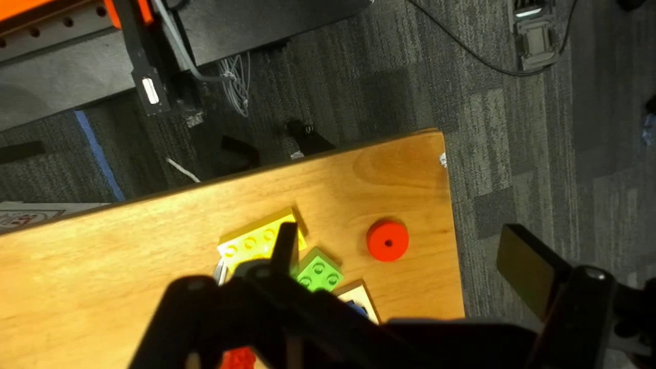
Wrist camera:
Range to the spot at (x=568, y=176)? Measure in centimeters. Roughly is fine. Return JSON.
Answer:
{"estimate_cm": 137}
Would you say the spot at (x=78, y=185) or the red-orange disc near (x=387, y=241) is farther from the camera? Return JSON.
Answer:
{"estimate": "spot at (x=78, y=185)"}
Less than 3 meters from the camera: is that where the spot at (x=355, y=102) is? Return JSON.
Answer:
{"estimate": true}
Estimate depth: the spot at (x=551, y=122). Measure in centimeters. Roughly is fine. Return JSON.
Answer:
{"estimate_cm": 130}
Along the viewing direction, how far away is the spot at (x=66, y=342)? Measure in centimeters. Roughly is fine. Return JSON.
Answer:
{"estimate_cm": 32}
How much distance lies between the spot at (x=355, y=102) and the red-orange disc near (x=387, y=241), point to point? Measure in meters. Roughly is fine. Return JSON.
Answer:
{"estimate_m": 0.92}
